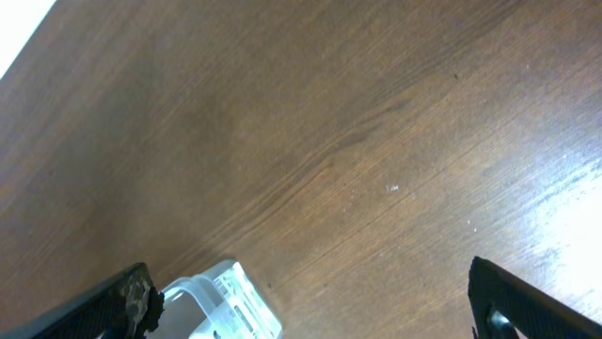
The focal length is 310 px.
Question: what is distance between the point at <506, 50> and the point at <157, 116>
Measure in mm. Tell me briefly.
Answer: Straight-line distance, the point at <506, 50> to the point at <157, 116>: 392 mm.

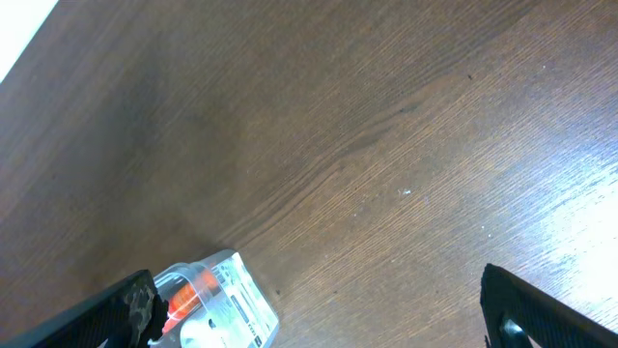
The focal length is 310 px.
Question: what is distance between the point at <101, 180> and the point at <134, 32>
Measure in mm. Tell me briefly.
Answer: Straight-line distance, the point at <101, 180> to the point at <134, 32>: 198 mm.

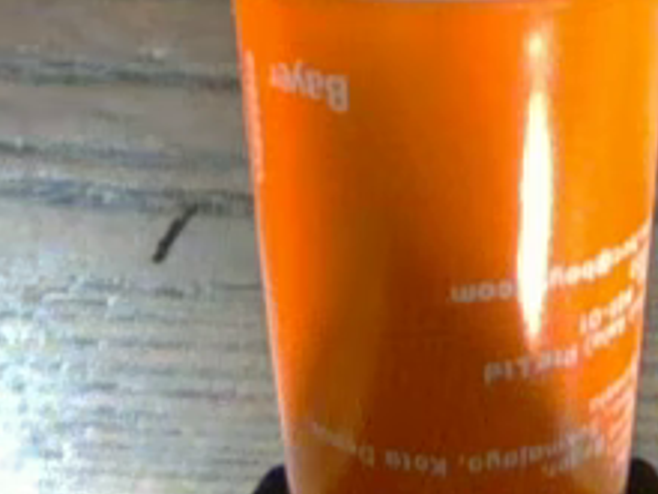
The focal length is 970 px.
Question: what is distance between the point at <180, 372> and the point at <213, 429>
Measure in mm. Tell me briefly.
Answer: Straight-line distance, the point at <180, 372> to the point at <213, 429>: 8 mm.

